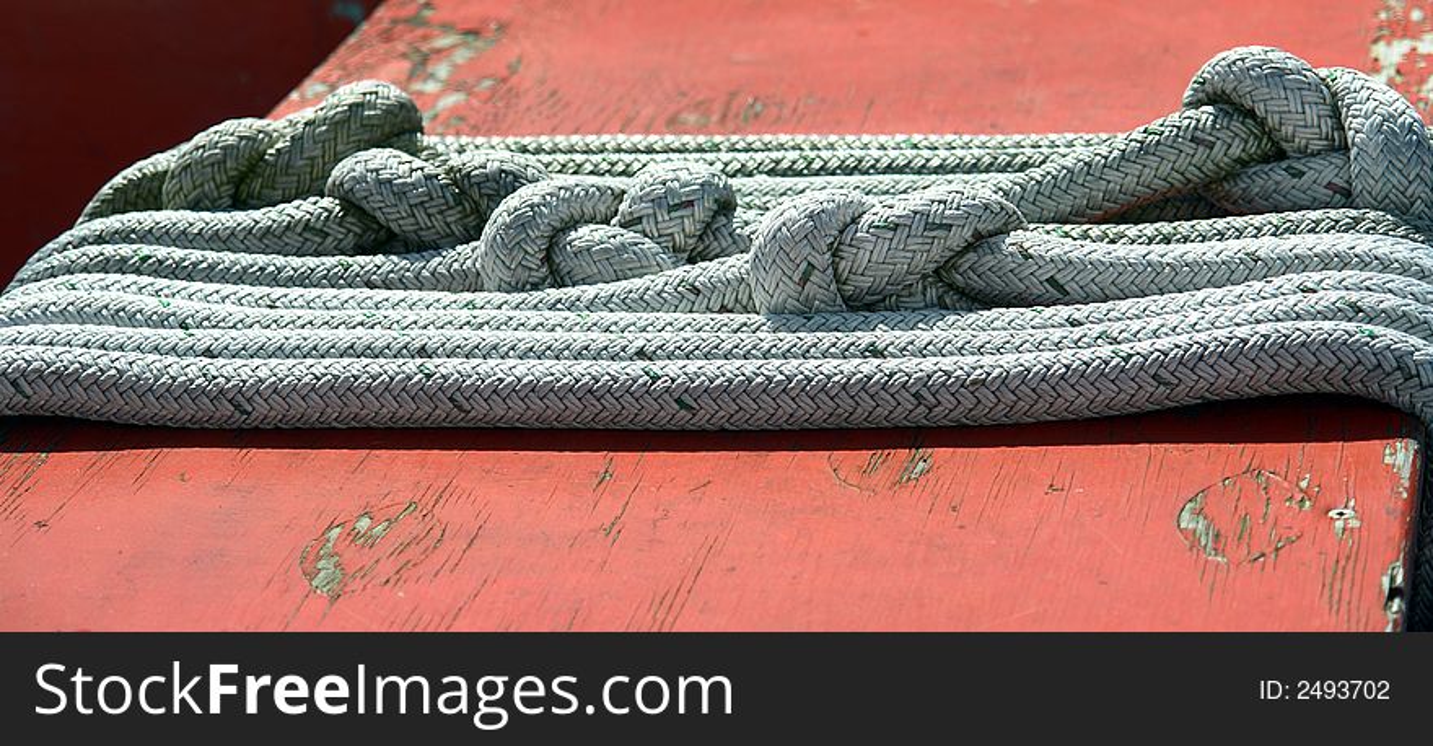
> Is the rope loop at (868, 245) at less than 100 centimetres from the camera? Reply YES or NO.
YES
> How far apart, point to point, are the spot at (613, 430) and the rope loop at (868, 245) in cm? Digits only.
9.2
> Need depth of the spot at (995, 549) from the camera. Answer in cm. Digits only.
73.6
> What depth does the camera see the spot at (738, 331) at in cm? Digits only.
81.3
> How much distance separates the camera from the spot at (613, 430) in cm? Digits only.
81.1
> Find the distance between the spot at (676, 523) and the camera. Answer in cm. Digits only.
76.2
